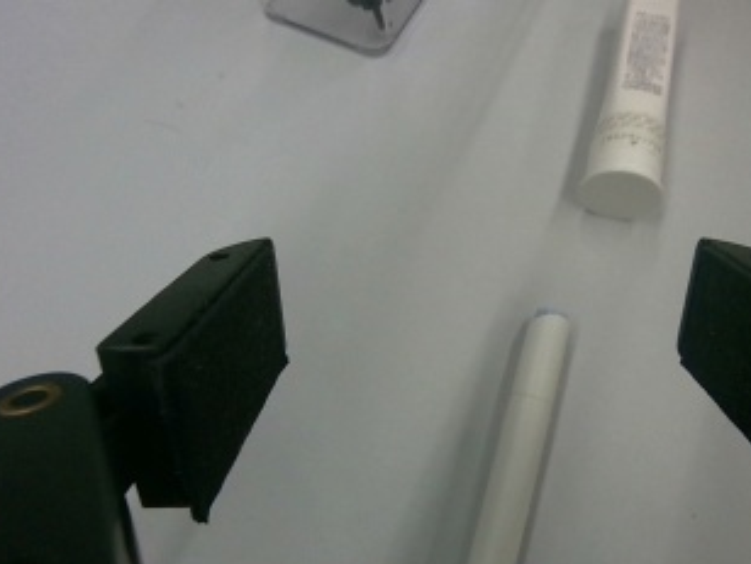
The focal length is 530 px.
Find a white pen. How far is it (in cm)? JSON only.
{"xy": [520, 450], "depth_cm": 15.0}
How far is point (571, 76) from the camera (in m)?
0.207
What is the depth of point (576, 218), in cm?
18.6
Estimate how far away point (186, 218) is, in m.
0.189
